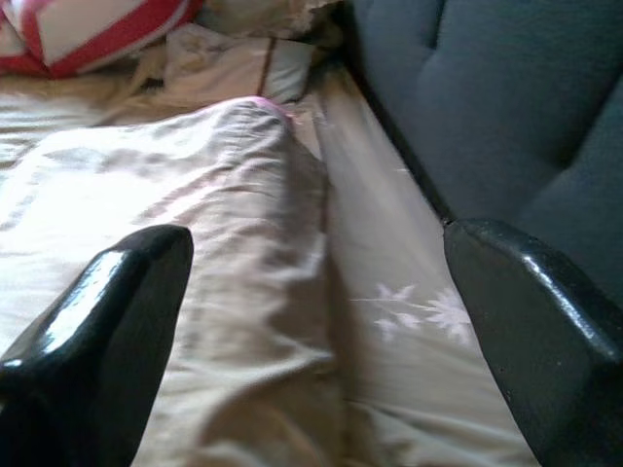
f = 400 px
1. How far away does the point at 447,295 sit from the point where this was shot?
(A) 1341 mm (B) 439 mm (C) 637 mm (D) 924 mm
(B) 439 mm
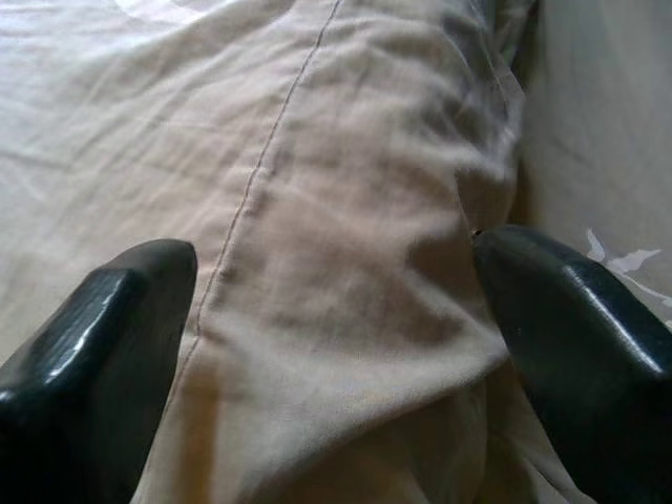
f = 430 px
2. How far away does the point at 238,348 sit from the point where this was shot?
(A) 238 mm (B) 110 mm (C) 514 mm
(B) 110 mm
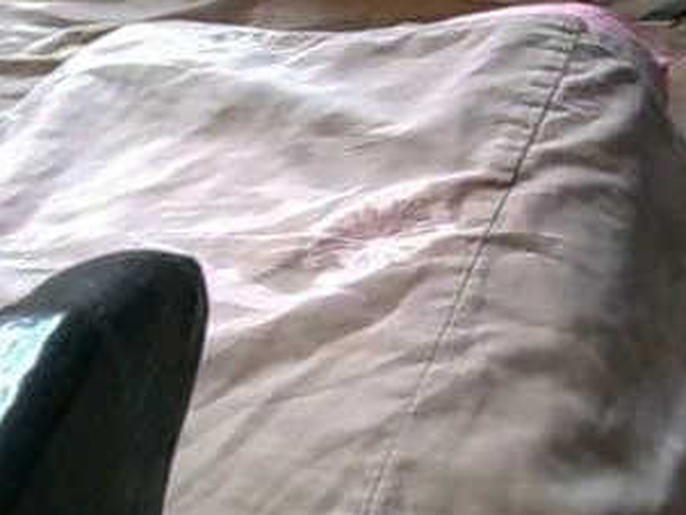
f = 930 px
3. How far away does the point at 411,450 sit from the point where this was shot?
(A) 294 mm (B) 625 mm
(A) 294 mm
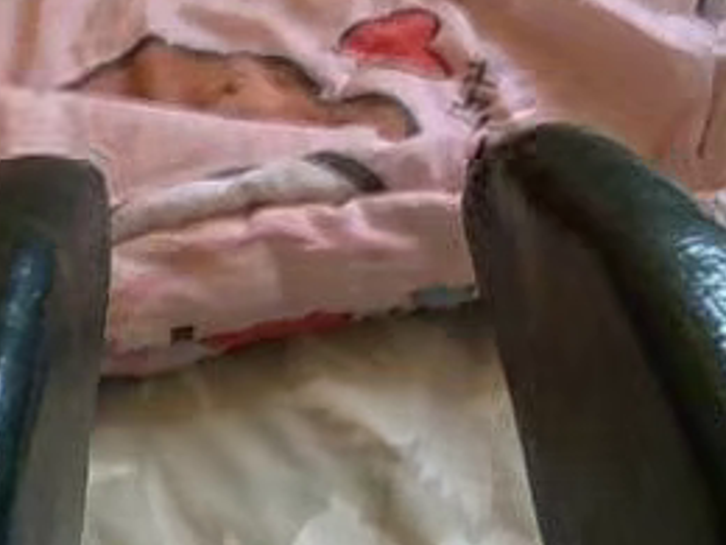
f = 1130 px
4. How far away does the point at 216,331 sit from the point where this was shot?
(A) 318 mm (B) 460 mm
(B) 460 mm
